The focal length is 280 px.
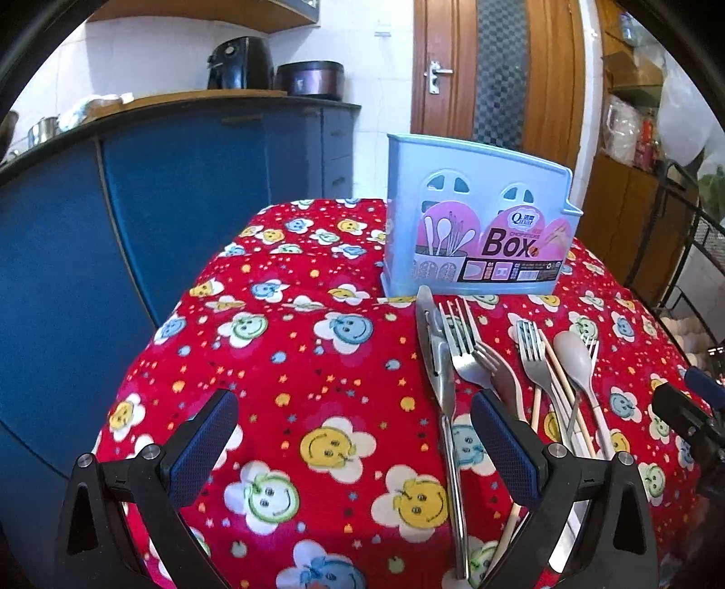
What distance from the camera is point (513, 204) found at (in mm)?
179

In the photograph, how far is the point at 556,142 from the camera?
3.015ft

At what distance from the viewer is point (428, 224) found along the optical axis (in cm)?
19.5

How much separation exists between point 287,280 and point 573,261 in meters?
0.405

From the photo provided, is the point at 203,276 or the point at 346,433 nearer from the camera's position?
the point at 346,433

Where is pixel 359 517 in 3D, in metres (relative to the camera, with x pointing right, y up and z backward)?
(0.001, -0.096, -0.105)

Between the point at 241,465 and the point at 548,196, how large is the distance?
0.284 m

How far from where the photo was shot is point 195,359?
0.173 meters

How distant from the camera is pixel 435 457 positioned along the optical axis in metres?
0.129

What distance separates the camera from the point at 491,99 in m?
0.919

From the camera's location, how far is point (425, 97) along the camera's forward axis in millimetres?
1004

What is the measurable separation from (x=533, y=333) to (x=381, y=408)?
14.4 cm

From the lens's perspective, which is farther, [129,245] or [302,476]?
[129,245]

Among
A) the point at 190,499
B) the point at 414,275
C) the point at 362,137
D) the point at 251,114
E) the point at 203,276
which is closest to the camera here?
the point at 190,499

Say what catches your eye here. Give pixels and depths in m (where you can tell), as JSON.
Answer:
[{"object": "pale spoon", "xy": [575, 357], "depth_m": 0.169}, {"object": "knife", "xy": [434, 357], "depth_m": 0.174}, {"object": "air fryer", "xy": [240, 63]}, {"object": "red smiley tablecloth", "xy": [294, 361], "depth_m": 0.177}, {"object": "light blue utensil box", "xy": [475, 231], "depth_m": 0.196}]

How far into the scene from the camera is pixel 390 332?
193mm

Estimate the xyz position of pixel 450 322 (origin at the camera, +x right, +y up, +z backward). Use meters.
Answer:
(0.070, -0.009, -0.201)

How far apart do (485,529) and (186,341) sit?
0.228m
